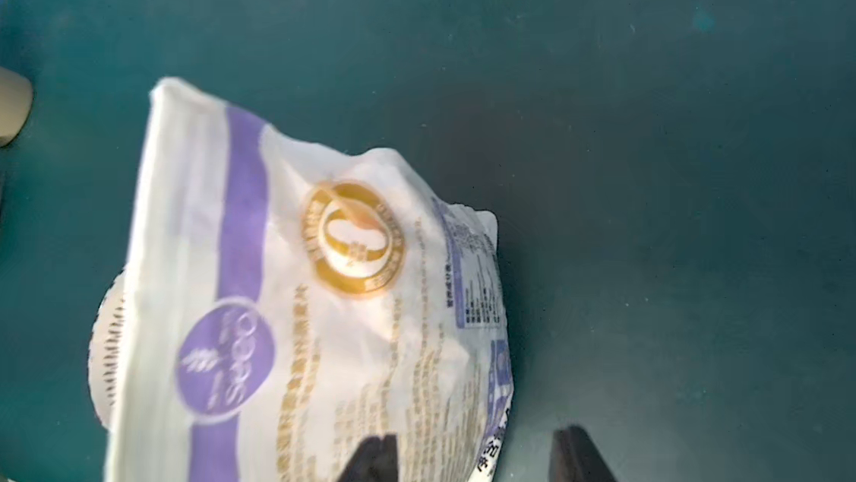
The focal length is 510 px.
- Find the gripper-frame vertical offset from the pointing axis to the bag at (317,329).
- down 2.2 cm
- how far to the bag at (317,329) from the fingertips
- 8.0 cm
